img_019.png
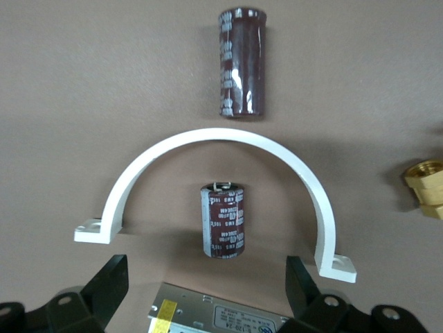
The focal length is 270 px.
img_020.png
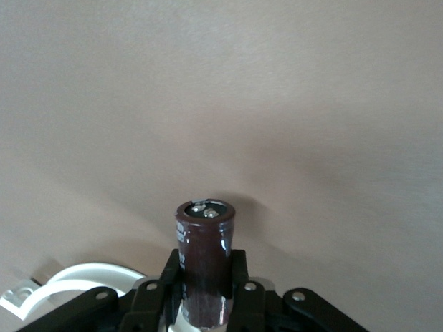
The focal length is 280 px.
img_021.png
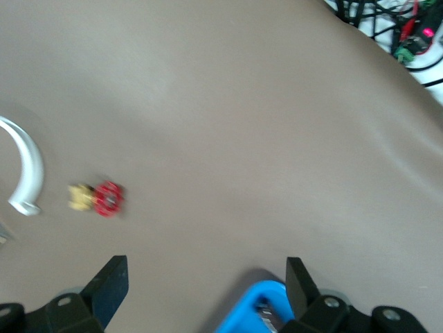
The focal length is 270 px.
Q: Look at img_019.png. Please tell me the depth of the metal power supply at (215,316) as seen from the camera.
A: About 19.8 cm
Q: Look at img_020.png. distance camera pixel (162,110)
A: About 17.6 cm
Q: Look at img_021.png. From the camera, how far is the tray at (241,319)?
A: About 44.5 cm
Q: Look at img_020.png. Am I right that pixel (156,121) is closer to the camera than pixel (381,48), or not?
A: No
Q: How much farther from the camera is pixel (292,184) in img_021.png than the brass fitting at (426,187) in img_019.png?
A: 25.5 cm
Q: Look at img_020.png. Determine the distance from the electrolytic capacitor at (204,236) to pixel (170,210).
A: About 7.0 cm
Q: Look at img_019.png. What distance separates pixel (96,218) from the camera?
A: About 20.7 cm
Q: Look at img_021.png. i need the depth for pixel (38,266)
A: About 43.4 cm
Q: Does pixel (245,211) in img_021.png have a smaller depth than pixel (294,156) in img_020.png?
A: No
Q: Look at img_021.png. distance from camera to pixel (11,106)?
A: About 41.1 cm
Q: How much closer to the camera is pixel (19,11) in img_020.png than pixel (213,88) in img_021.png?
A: 22.8 cm
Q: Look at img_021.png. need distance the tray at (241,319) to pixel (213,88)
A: About 37.9 cm
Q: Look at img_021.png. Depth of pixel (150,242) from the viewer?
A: About 43.3 cm
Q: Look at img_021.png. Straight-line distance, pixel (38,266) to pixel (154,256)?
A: About 19.1 cm
